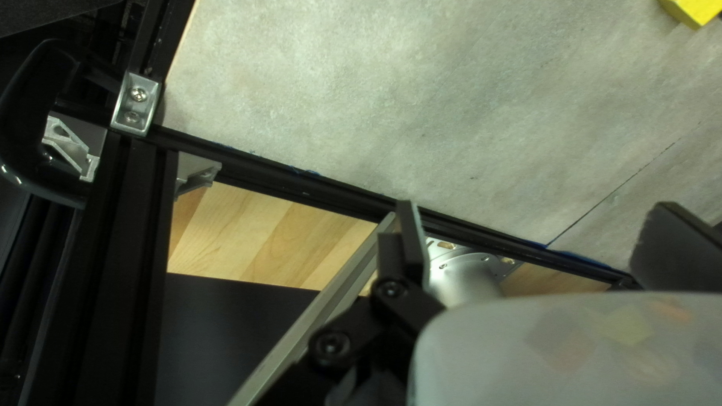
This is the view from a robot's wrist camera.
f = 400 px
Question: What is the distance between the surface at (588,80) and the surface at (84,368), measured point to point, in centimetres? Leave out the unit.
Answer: 38.5

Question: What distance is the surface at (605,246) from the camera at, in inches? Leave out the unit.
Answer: 22.8

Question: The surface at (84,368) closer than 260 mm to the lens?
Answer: yep

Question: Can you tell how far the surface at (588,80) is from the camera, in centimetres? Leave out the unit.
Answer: 33.6

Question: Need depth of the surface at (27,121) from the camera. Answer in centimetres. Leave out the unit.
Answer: 25.9

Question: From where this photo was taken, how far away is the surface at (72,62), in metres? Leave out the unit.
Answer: 0.327

